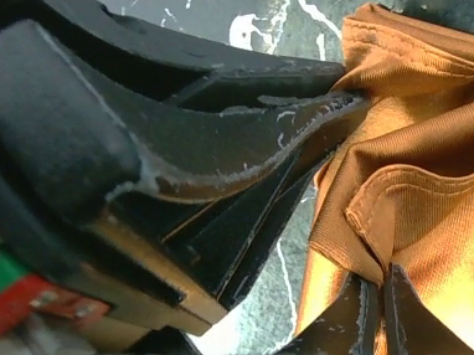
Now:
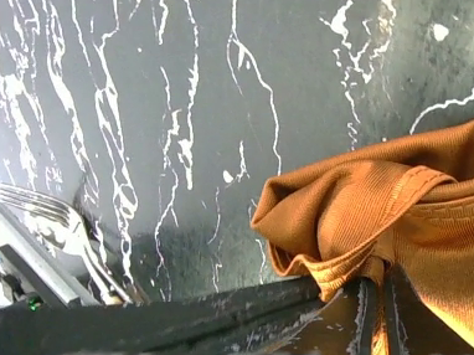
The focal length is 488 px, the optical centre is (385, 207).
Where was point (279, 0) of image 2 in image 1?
out of view
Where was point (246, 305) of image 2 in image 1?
moved
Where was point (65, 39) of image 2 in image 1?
out of view
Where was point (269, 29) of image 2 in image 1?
out of view
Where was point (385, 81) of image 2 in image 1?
out of view
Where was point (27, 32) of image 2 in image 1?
out of view
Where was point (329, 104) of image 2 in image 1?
out of view
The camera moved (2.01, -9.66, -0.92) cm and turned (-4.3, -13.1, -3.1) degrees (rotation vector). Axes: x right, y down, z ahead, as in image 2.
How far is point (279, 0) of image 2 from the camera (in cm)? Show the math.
In image 1: out of view, so can't triangulate
Depth ≈ 16.7 cm
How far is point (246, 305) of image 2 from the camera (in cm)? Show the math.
In image 1: it moved, so can't triangulate
Depth ≈ 11.8 cm
